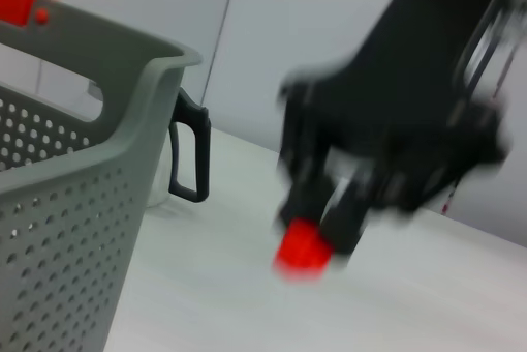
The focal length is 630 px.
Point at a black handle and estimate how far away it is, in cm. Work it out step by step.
Position in the image: (190, 114)
Edge pixels: (189, 97), (189, 200)
Size in the image = 200 - 97 = 103 px
Actual size ≈ 10.1 cm
Distance = focal length × actual size / size in the image = 630 × 10.1 / 103 = 61.8 cm
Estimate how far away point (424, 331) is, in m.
0.534
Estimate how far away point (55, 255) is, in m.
0.269
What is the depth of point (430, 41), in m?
0.332
